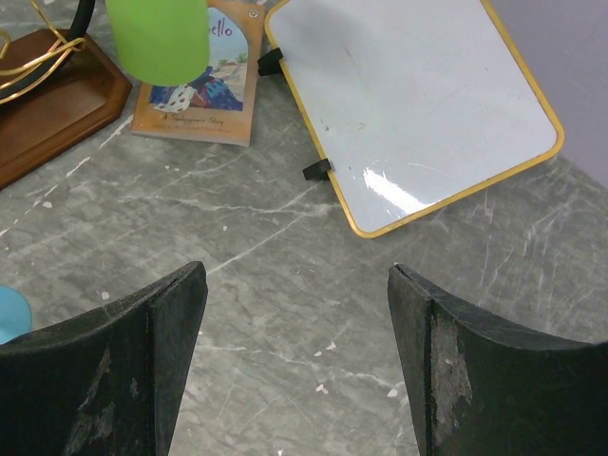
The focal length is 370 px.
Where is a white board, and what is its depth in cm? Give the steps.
Pixel: (421, 106)
Edges: (309, 128), (508, 40)
Apparent span = √((508 − 309)² + (128 − 40)²) = 218 px
Physical span ≈ 21.0 cm
Depth = focal length × physical span ÷ apparent span = 370 × 21.0 ÷ 218 = 35.6 cm
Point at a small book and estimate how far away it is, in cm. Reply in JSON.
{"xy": [210, 108], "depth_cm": 42.3}
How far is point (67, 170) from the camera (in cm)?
38.6
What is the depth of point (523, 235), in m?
0.454
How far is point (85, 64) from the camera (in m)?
0.408
